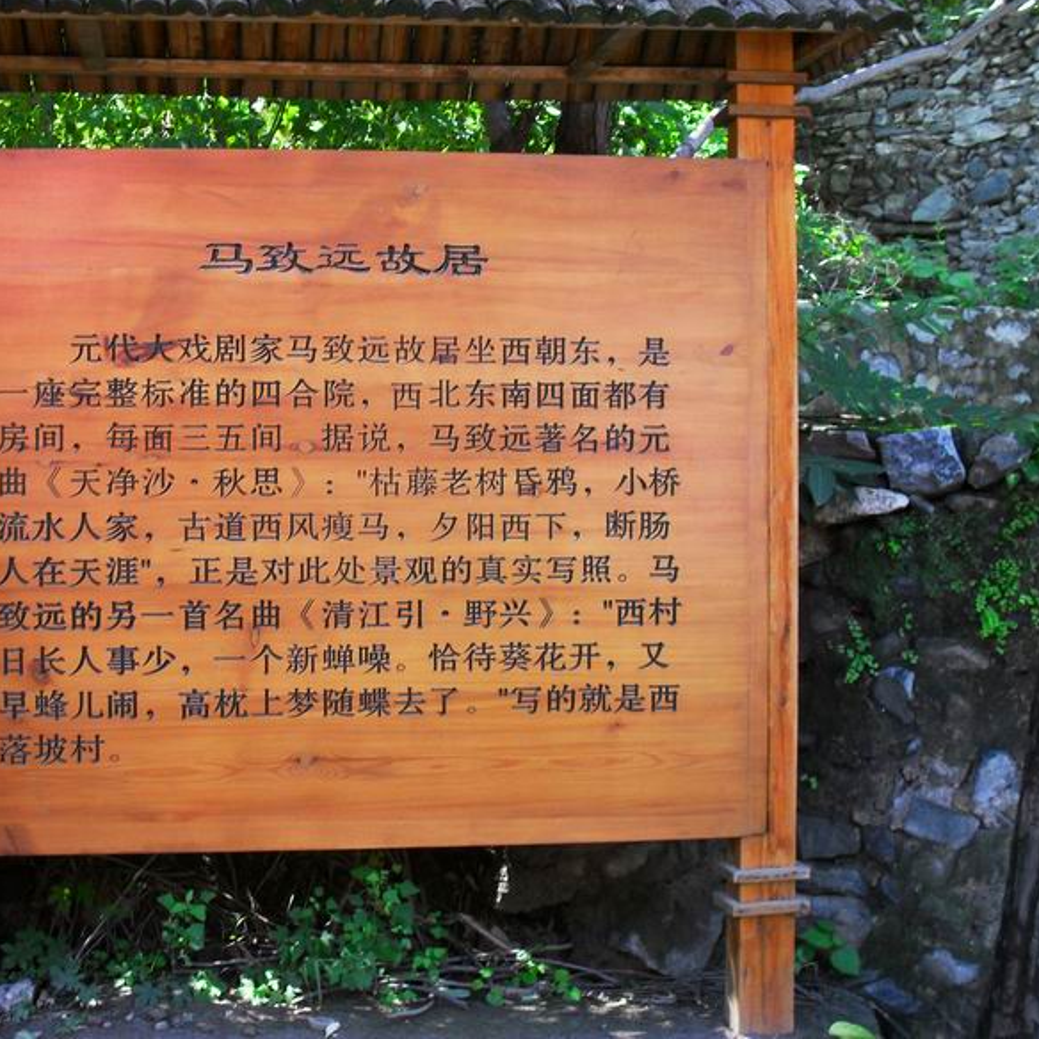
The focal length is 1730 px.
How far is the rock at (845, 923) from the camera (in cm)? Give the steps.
Edge pixels: (810, 897), (868, 933)
True span ≈ 19.3 cm
Apparent span = √((868 − 810)² + (933 − 897)²) = 68 px
Distance from the camera = focal length × true span ÷ apparent span = 1730 × 19.3 ÷ 68 = 491.0 cm
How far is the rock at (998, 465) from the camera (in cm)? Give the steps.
Edge pixels: (966, 482), (1023, 441)
True span ≈ 18.6 cm
Apparent span = √((1023 − 966)² + (482 − 441)²) = 70 px
Distance from the camera = focal length × true span ÷ apparent span = 1730 × 18.6 ÷ 70 = 459.7 cm
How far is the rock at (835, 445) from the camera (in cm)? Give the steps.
Edge pixels: (802, 444), (875, 450)
True span ≈ 21.9 cm
Apparent span = √((875 − 802)² + (450 − 444)²) = 73 px
Distance from the camera = focal length × true span ÷ apparent span = 1730 × 21.9 ÷ 73 = 519.0 cm
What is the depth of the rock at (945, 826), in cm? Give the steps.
Edge pixels: (905, 810), (974, 836)
True span ≈ 18.3 cm
Apparent span = √((974 − 905)² + (836 − 810)²) = 74 px
Distance from the camera = focal length × true span ÷ apparent span = 1730 × 18.3 ÷ 74 = 427.8 cm
